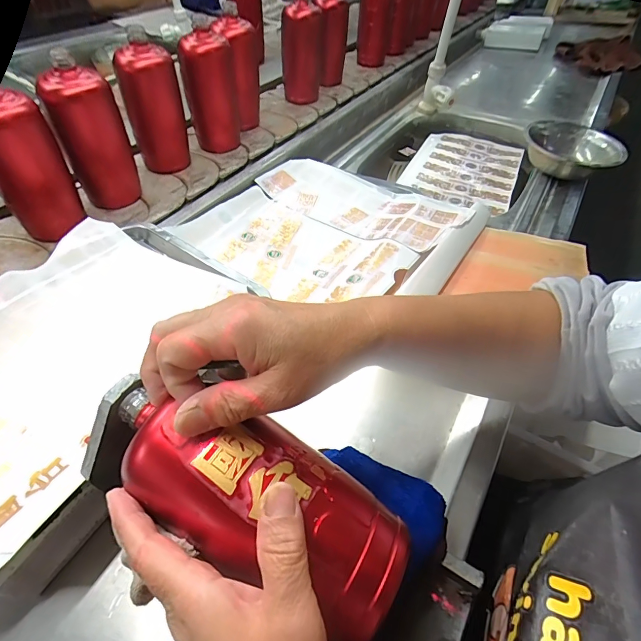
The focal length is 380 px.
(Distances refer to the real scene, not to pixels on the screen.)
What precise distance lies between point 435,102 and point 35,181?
0.82 m

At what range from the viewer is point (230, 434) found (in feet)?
0.69

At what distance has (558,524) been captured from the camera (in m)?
0.24

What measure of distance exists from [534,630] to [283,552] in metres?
0.14

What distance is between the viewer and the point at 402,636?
0.25 metres

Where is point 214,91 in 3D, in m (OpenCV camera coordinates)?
(-0.174, -0.377, 0.627)

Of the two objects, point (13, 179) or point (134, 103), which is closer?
point (13, 179)

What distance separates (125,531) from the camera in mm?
193

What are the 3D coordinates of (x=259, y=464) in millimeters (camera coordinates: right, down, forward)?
(-33, 78, 206)

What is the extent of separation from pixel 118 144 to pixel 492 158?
0.73 m

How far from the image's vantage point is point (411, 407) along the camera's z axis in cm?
37.6

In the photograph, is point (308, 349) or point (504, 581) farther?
point (504, 581)

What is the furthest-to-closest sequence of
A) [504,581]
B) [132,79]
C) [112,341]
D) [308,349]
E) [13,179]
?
[132,79] > [13,179] > [112,341] > [504,581] > [308,349]

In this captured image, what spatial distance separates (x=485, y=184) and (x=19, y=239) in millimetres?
775

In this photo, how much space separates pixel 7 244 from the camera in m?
0.51

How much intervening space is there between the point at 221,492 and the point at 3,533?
16.7cm

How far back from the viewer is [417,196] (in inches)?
23.54

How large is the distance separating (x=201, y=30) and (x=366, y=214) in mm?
389

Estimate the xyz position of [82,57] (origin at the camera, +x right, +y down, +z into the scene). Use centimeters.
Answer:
(-72.1, -79.4, 114.9)

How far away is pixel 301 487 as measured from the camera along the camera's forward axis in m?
0.20

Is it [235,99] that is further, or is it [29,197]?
[235,99]

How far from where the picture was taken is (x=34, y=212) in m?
0.49

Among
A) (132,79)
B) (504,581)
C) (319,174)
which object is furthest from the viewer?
(319,174)
